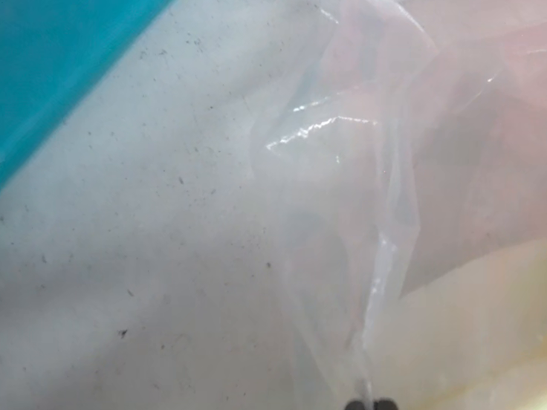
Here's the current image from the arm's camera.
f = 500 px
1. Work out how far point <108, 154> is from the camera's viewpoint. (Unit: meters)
Estimated at 0.158 meters.
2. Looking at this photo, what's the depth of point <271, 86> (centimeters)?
Roughly 17.1 centimeters.
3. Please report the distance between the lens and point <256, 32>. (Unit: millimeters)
The camera is 174 millimeters from point <256, 32>.
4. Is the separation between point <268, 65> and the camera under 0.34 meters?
Yes.
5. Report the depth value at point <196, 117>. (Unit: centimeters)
Looks like 16.4 centimeters.
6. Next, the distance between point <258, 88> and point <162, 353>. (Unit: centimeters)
~8.1 centimeters
